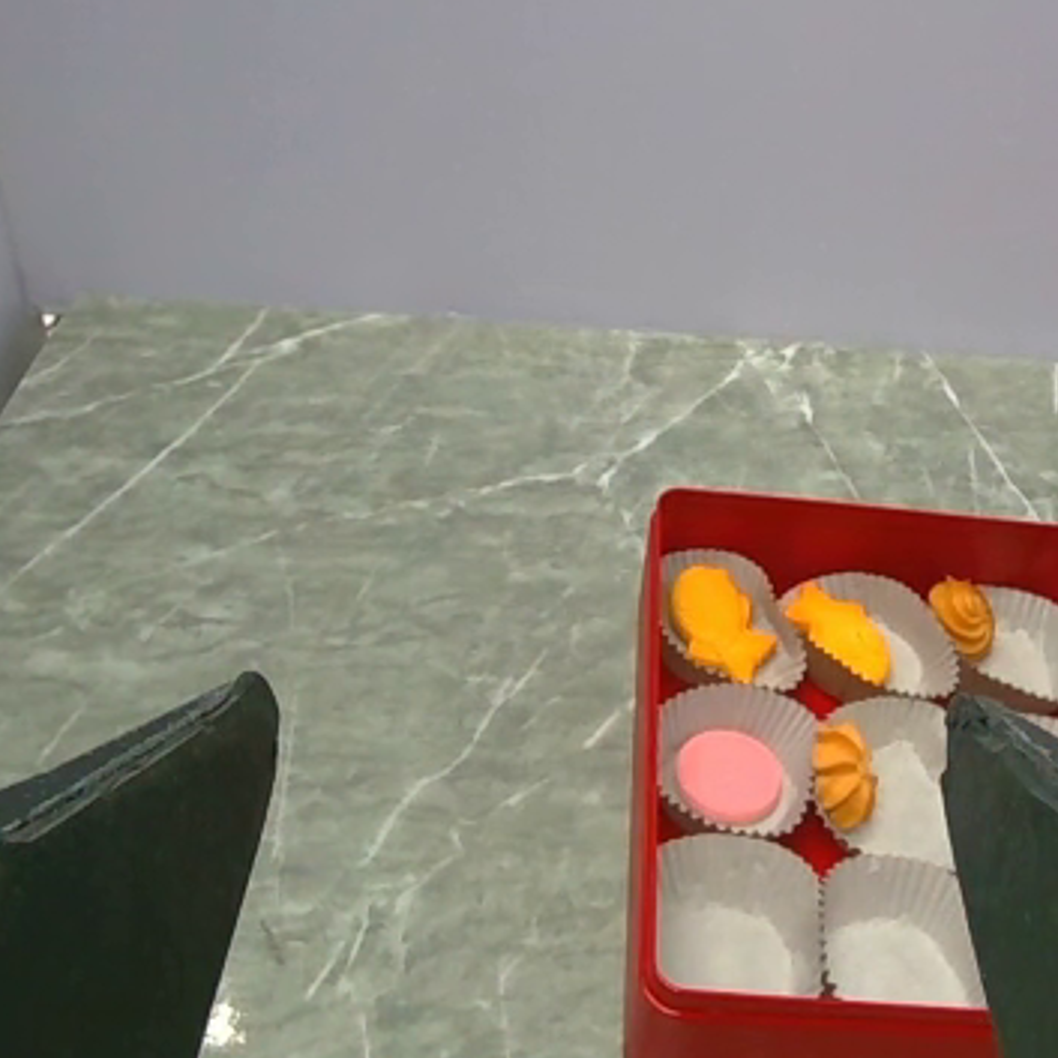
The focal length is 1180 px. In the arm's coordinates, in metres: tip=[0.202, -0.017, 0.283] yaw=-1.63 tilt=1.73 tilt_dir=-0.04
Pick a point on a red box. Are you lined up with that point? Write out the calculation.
Red box: at (693, 1041)
Where the gripper would land if lowered vertically: below the picture
Gap right in the picture ≈ 0.047 m
Gap up in the picture ≈ 0.079 m
Picture right, in the arm's axes = (cos(yaw), sin(yaw)) = (cos(-1.63), sin(-1.63)) = (-0.059, -0.998)
Picture up, in the arm's axes = (-sin(yaw), cos(yaw)) = (0.998, -0.059)
Move = gap right * picture right + gap up * picture up = 0.047 * (-0.059, -0.998) + 0.079 * (0.998, -0.059) = (0.076, -0.052) m
New position = tip + move = (0.202, -0.017) + (0.076, -0.052) = (0.278, -0.069) m
Length of the move = sqrt(0.076^2 + (-0.052)^2) = 0.092 m
Lined up (within 0.02 m)? 0.092 >= 0.02, so no
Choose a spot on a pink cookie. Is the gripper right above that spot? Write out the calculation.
Pink cookie: at (726, 771)
Where the gripper would land if lowered vertically: below the picture
Gap right in the picture ≈ 0.066 m
Gap up in the picture ≈ 0.211 m
Picture right, in the arm's axes = (cos(yaw), sin(yaw)) = (cos(-1.63), sin(-1.63)) = (-0.059, -0.998)
Picture up, in the arm's axes = (-sin(yaw), cos(yaw)) = (0.998, -0.059)
Move = gap right * picture right + gap up * picture up = 0.066 * (-0.059, -0.998) + 0.211 * (0.998, -0.059) = (0.207, -0.078) m
New position = tip + move = (0.202, -0.017) + (0.207, -0.078) = (0.409, -0.095) m
Length of the move = sqrt(0.207^2 + (-0.078)^2) = 0.221 m
Lined up (within 0.02 m)? 0.221 >= 0.02, so no
